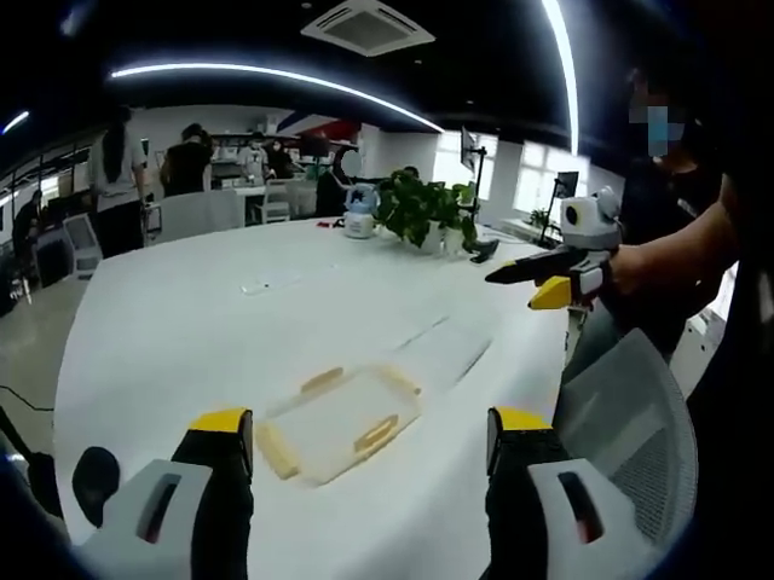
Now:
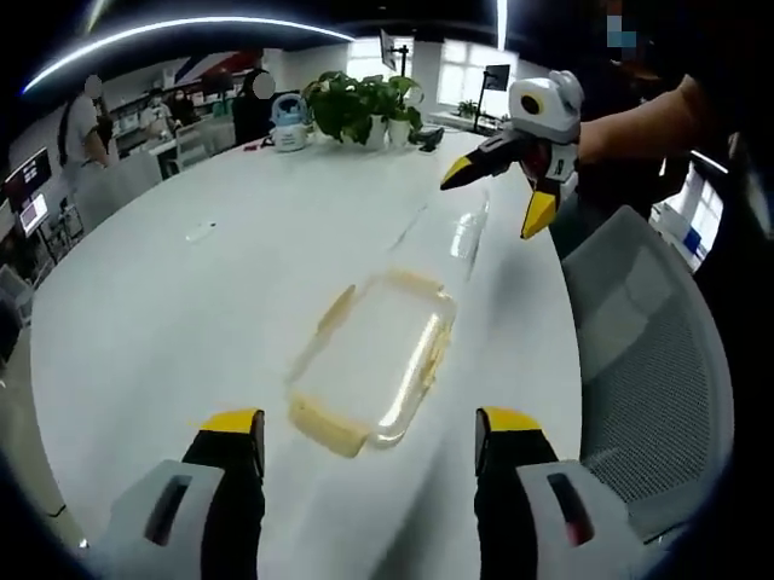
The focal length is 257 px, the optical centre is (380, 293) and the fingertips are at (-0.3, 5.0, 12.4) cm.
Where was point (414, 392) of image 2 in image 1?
[351, 457]
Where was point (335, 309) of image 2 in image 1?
[318, 380]
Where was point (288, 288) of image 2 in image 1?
[298, 353]
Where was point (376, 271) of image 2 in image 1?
[371, 363]
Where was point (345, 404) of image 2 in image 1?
[298, 445]
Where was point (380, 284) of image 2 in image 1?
[368, 373]
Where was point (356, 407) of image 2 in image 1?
[306, 451]
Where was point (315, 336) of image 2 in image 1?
[299, 393]
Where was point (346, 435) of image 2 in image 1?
[288, 464]
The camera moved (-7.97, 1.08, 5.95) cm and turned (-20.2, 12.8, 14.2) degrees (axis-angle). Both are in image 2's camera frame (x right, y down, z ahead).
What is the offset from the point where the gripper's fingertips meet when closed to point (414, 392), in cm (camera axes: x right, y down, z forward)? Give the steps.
In image 1: (351, 457)
Lens distortion: noticeable, but triangulation still works here
Without the rotation = (351, 457) rotated by (20.2, -12.8, -14.2) degrees = (326, 361)
Shift in x = 326 − 414 = -88 px
Pixels from centre = 326 − 380 = -54 px
Depth = (focal length × move right − pixels from centre × move ahead) / shift = (257 × (-7.97) − (-54) × 5.95) / (-88) = (-2048.29 − (-321.3)) / (-88) = -1726.99 / (-88) = 19.6 cm
Right of the camera ≈ 2.7 cm
Down from the camera ≈ 8.1 cm
Offset = (right, down, depth) − fingertips = (2.7, 8.1, 19.6) − (-0.3, 5.0, 12.4) = (3.0, 3.1, 7.2) cm
Is that point where the fingertips would close? no
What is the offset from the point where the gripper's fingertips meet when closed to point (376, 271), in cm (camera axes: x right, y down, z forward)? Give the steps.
In image 1: (371, 363)
Lens distortion: small
Without the rotation = (371, 363) rotated by (20.2, -12.8, -14.2) degrees = (320, 279)
Shift in x = 320 − 376 = -56 px
Pixels from centre = 320 − 380 = -60 px
Depth = (focal length × move right − pixels from centre × move ahead) / shift = (257 × (-7.97) − (-60) × 5.95) / (-56) = (-2048.29 − (-357)) / (-56) = -1691.29 / (-56) = 30.2 cm
Right of the camera = (x − centre x) × depth / focal length = (376 − 380) × 30.2 / 257 = -0.5 cm
Down from the camera = (y − centre y) × depth / focal length = (271 − 293) × 30.2 / 257 = -2.6 cm
Offset = (right, down, depth) − fingertips = (-0.5, -2.6, 30.2) − (-0.3, 5.0, 12.4) = (-0.2, -7.6, 17.8) cm
Is that point where the fingertips would close? no
